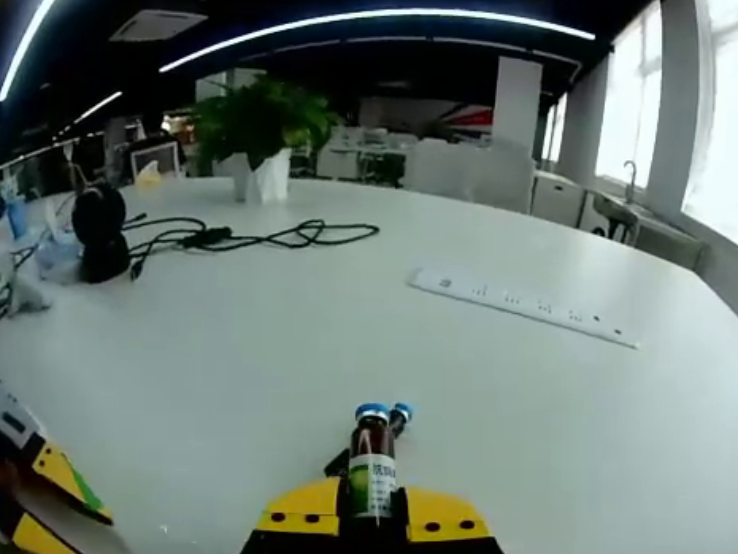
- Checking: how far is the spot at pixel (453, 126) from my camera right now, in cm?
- ~507.0 centimetres
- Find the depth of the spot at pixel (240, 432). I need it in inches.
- ~7.6 inches
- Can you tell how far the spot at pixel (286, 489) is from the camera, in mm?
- ~157 millimetres
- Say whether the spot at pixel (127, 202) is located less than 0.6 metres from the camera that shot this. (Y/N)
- N
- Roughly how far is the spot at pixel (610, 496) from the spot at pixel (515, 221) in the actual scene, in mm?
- ~714 millimetres
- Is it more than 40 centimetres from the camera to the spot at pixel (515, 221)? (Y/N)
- Y
